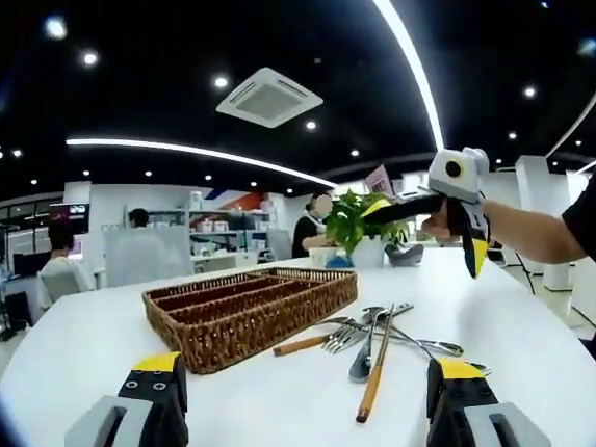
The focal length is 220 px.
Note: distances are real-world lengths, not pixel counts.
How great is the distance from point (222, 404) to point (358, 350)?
5.88 inches

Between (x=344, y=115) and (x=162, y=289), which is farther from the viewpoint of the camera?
(x=344, y=115)

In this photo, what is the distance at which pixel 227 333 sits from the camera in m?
0.186

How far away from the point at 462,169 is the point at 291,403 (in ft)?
1.066

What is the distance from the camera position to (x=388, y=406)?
104 millimetres

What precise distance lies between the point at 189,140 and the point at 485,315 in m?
3.884

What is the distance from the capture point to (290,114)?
8.124 feet

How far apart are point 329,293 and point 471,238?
22.3 centimetres

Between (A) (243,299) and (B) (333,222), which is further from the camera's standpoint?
(B) (333,222)

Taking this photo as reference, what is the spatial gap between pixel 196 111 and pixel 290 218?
3961 millimetres

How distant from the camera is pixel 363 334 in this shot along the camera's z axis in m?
0.233

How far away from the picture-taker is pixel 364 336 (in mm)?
230

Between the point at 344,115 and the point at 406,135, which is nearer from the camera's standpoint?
the point at 344,115

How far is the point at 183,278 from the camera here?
33.16 inches

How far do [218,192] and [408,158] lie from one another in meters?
4.350

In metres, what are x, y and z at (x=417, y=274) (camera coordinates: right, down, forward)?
(0.355, 0.144, 0.569)

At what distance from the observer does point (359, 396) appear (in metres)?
0.124

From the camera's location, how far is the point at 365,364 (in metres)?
0.157

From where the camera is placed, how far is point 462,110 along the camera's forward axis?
7.316 ft

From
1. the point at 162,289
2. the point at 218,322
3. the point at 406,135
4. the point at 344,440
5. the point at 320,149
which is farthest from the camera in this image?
the point at 320,149

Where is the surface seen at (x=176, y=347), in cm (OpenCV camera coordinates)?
(-13.2, 12.5, 17.8)

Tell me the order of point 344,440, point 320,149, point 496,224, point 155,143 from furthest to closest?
point 320,149
point 155,143
point 496,224
point 344,440

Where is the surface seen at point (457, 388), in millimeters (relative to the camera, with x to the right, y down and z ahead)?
(58, 57, 46)
